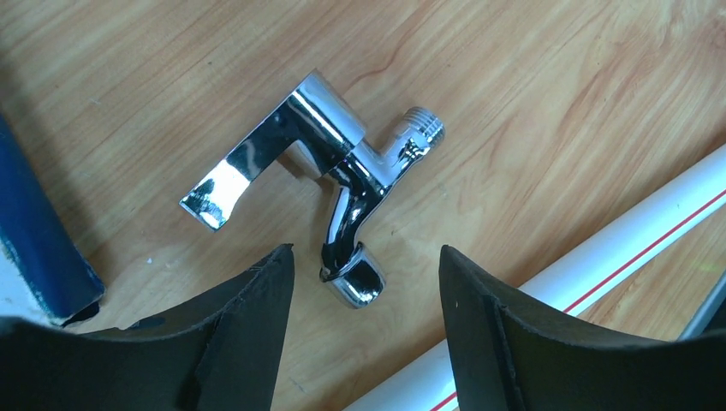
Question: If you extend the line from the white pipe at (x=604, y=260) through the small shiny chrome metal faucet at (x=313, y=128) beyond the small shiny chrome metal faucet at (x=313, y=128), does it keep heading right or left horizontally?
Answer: Left.

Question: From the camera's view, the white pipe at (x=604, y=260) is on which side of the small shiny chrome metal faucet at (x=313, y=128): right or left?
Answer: Right.

